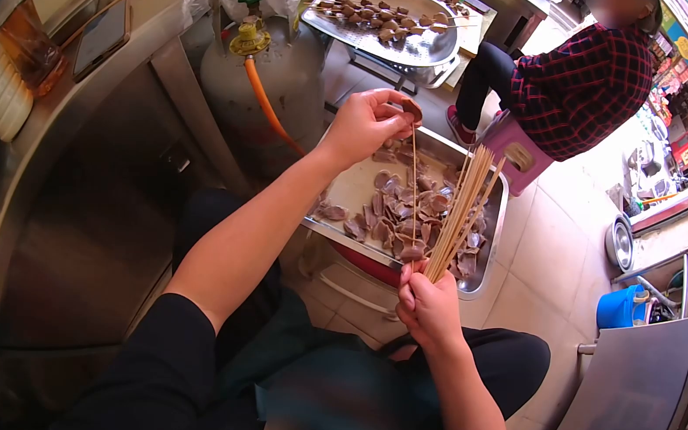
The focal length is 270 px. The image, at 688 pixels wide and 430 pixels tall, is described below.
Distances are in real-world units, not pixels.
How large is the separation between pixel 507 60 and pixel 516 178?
0.45 meters

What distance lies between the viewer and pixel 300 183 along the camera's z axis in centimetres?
30.8

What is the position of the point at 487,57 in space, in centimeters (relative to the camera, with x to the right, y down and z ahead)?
(52.1, -57.2, 74.8)

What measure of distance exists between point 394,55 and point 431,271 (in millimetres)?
436

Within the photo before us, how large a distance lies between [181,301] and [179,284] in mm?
26

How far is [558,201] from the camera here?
1.15 m

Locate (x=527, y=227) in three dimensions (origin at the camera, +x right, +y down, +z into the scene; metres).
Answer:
(0.855, 0.063, 1.040)

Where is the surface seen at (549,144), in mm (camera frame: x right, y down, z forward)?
(621, -212, 616)

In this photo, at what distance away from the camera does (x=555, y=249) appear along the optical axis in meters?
1.03

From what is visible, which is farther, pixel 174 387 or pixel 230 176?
pixel 230 176

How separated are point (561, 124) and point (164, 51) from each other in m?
0.91

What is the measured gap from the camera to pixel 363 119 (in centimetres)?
31.5

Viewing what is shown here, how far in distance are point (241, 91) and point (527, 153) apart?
932mm

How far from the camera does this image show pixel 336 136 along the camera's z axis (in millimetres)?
313

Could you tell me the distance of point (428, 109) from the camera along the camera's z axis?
1.15 metres

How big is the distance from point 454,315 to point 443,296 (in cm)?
3.1

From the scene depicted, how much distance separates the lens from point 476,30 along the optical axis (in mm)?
567

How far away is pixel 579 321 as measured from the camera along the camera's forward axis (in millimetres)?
902

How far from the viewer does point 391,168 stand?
1.585ft
